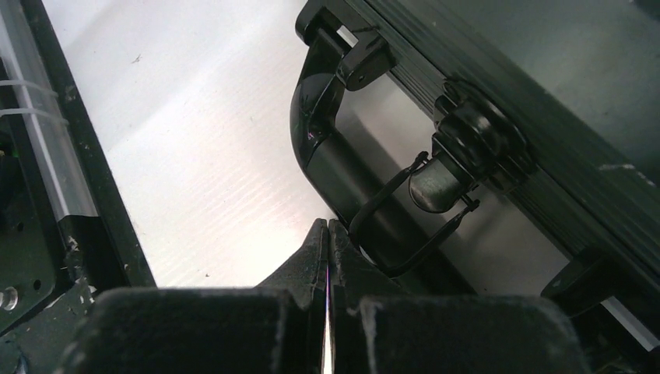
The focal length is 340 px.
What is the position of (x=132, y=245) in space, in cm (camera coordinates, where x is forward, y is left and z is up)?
(21.1, 12.7, -3.7)

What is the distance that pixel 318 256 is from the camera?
99 mm

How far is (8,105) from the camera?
0.23 meters

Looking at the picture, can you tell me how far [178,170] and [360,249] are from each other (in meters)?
0.12

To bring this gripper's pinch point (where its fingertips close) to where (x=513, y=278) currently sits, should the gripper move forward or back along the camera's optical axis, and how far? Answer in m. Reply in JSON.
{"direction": "back", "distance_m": 0.018}

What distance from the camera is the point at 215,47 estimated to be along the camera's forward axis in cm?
19.3

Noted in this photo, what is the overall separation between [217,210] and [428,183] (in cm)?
11.7

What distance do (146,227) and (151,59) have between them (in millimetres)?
104

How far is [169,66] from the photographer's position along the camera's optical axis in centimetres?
20.2

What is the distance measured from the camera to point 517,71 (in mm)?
64

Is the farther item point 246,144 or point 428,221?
point 246,144

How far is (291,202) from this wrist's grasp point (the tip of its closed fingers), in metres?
0.03

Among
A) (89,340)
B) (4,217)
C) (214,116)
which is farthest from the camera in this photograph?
(4,217)

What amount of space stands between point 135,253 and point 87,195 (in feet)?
0.20

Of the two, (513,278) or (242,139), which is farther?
(242,139)

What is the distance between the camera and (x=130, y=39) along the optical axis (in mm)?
215

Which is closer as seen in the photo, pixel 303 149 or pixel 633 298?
pixel 633 298

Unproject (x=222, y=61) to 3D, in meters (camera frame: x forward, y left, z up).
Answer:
(0.190, 0.063, 0.071)

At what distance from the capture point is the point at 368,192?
0.438 feet

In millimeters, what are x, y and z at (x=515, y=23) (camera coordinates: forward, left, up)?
(63, -34, 31)

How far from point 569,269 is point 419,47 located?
0.248 ft

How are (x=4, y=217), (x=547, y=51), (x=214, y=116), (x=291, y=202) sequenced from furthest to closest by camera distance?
(x=4, y=217), (x=214, y=116), (x=291, y=202), (x=547, y=51)

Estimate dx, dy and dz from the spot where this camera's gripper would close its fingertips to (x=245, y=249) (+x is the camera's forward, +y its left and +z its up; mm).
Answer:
(20, 42, -15)

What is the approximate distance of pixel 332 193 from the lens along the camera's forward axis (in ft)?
0.46

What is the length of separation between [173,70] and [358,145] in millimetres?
126

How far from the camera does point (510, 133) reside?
3.24 inches

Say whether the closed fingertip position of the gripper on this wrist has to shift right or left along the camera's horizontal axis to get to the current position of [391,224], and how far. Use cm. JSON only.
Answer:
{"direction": "right", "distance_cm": 2.3}
